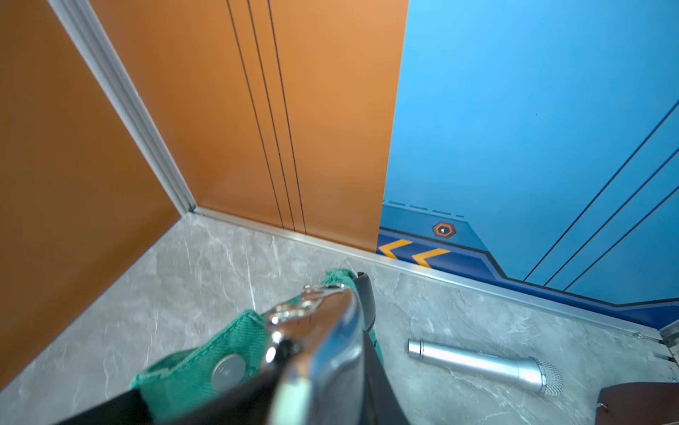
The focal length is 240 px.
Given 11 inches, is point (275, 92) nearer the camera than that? No
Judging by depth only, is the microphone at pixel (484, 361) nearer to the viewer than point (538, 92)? No
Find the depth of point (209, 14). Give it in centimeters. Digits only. 39.3
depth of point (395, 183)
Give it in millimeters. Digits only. 478
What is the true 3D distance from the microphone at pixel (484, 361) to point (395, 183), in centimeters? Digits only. 32.5
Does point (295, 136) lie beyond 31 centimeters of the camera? Yes
